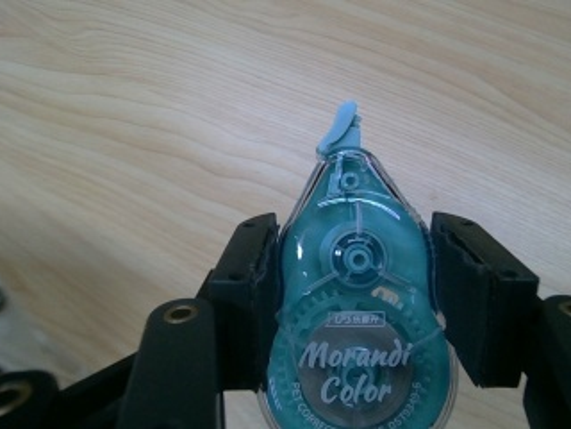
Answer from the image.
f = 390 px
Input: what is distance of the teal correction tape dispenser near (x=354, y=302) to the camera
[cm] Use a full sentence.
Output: From the viewpoint of this photo, the teal correction tape dispenser near (x=354, y=302) is 7.8 centimeters away.
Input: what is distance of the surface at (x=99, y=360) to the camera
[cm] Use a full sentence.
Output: From the viewpoint of this photo, the surface at (x=99, y=360) is 20.6 centimeters away.
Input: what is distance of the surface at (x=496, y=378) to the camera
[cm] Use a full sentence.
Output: From the viewpoint of this photo, the surface at (x=496, y=378) is 6.8 centimeters away.
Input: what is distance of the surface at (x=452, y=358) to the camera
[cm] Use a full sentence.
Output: From the viewpoint of this photo, the surface at (x=452, y=358) is 7.9 centimeters away.
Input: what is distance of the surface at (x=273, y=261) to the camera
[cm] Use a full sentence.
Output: From the viewpoint of this photo, the surface at (x=273, y=261) is 8.4 centimeters away.
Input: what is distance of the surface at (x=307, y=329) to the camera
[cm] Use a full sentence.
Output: From the viewpoint of this photo, the surface at (x=307, y=329) is 7.8 centimeters away.
